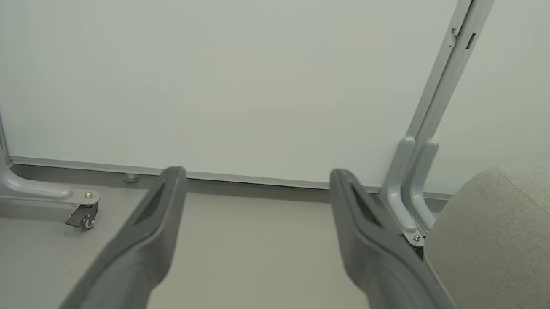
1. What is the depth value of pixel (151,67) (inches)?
Around 28.6 in.
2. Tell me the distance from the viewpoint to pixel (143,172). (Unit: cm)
Roughly 84.7 cm from the viewpoint.
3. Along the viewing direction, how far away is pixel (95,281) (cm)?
It's 6.9 cm away.
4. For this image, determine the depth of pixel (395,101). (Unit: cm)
Estimated at 85.2 cm.
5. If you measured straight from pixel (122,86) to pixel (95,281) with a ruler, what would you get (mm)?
That's roughly 745 mm.
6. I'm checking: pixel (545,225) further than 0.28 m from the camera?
yes
